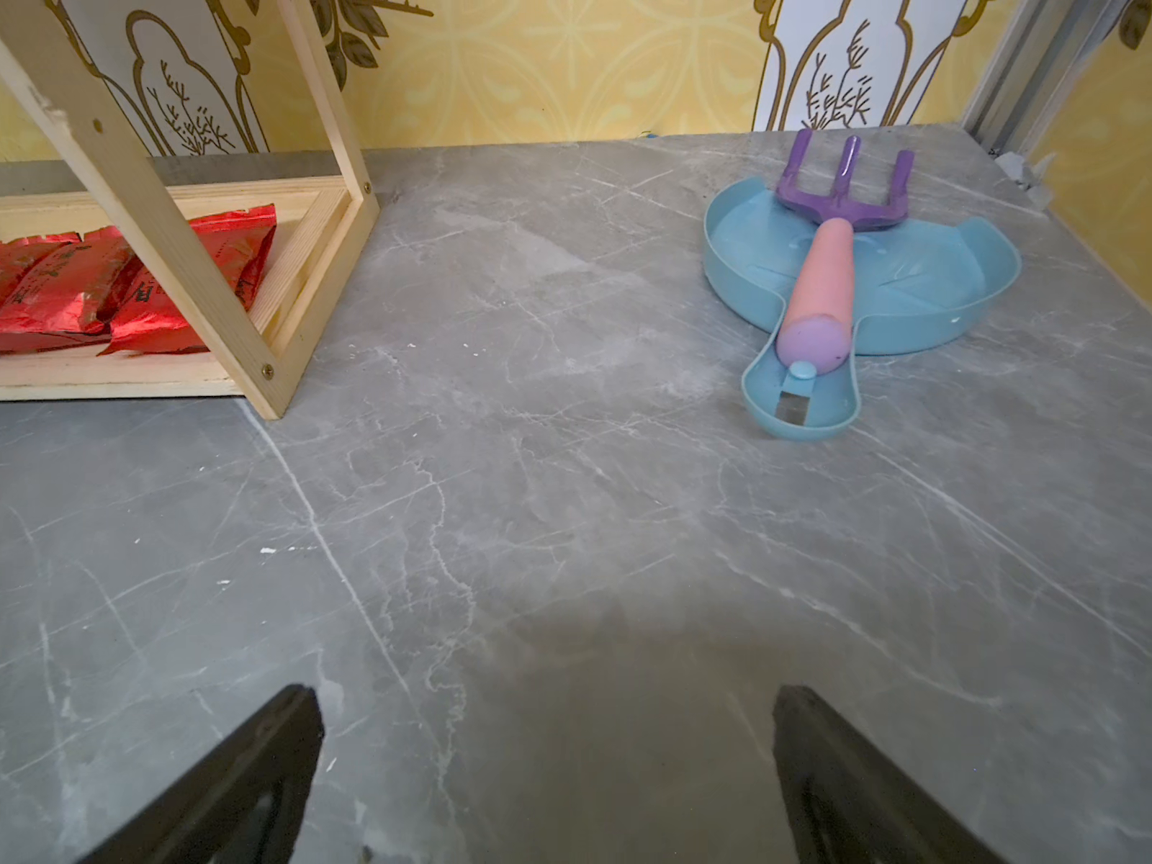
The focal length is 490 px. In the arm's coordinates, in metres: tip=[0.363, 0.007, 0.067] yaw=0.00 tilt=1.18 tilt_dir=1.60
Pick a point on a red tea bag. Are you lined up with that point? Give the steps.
Red tea bag: pixel (151, 328)
Going straight down, the gripper lands at: (554, 769)
Error right in the image ~ -0.187 m
Error up in the image ~ 0.160 m
Image right, in the arm's axes = (cos(yaw), sin(yaw)) = (cos(0.00), sin(0.00)) = (1.000, 0.000)
Image up, in the arm's axes = (-sin(yaw), cos(yaw)) = (0.000, 1.000)
Move = error right * image right + error up * image up = -0.187 * (1.000, 0.000) + 0.160 * (0.000, 1.000) = (-0.187, 0.160) m
Target = tip + move = (0.363, 0.007) + (-0.187, 0.160) = (0.176, 0.167) m
Length of the move = sqrt((-0.187)**2 + 0.160**2) = 0.246 m
Lined up (within 0.02 m)? 0.246 >= 0.02, so no
